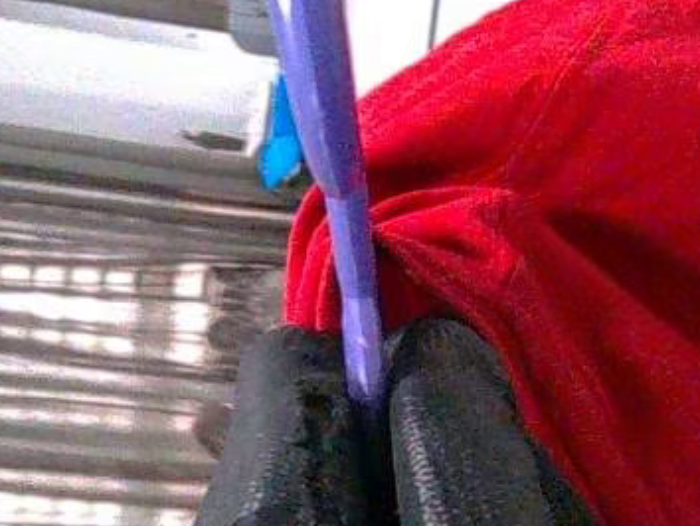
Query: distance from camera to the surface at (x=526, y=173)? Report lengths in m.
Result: It's 0.119 metres away.
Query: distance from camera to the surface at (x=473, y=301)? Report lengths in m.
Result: It's 0.098 metres away.
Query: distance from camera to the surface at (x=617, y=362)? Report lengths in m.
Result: It's 0.117 metres away.
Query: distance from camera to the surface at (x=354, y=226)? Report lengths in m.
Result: It's 0.069 metres away.
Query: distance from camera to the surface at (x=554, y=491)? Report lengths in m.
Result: It's 0.063 metres away.
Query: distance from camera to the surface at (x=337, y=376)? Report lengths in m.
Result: It's 0.080 metres away.
